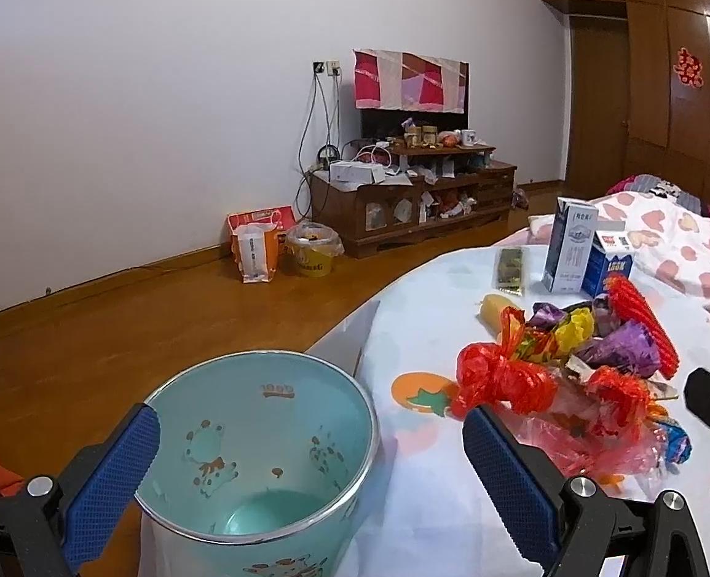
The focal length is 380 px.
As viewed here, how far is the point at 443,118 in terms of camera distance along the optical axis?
2370 millimetres

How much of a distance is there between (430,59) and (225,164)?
1.48m

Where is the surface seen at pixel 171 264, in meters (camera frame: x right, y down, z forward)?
(-1.001, -0.139, 1.912)

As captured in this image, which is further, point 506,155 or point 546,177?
point 546,177

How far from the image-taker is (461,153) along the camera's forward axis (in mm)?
2347

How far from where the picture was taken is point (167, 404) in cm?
33.5

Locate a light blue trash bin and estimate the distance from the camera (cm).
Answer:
(261, 463), 44.0 cm

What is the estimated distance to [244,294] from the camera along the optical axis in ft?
5.66

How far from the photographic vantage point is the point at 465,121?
2.51 metres

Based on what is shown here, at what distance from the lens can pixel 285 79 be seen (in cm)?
187.2

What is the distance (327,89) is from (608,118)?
3.13 meters

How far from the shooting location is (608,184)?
332.3 centimetres

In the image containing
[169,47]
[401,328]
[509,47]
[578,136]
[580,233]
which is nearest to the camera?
[401,328]

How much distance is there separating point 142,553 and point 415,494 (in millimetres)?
405

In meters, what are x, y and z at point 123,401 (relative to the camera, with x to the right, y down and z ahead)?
(-0.782, 0.387, 1.080)

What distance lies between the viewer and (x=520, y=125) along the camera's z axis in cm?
317.1

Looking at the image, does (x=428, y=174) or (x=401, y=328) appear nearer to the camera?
(x=401, y=328)

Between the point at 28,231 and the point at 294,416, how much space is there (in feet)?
6.27
